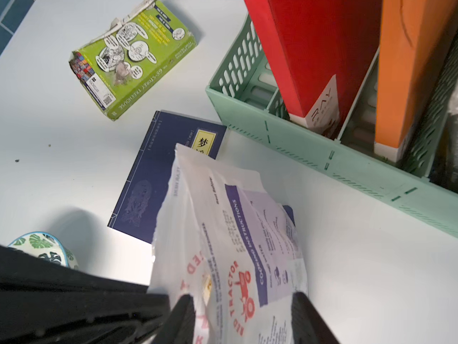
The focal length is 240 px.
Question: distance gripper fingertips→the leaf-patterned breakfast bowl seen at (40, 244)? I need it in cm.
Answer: 36.1 centimeters

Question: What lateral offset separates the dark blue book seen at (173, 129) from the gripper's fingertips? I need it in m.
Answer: left 0.106 meters

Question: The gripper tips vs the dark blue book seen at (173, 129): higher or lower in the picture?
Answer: lower

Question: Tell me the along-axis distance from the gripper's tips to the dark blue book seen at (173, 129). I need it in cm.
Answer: 30.8 centimeters

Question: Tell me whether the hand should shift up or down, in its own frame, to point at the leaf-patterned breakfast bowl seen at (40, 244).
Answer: down

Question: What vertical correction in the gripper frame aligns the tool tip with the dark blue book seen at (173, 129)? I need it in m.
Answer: down 0.036 meters

